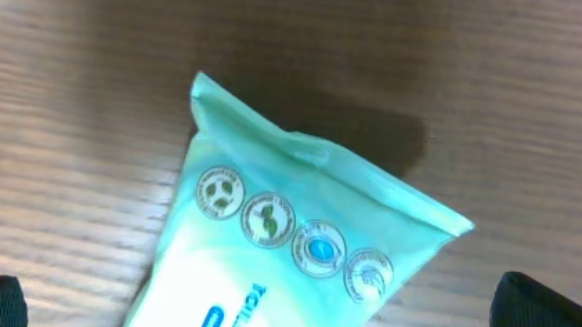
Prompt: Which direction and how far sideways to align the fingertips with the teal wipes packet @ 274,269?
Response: Right 1.1 cm.

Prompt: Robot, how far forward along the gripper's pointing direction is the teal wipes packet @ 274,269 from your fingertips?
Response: 2.2 cm.

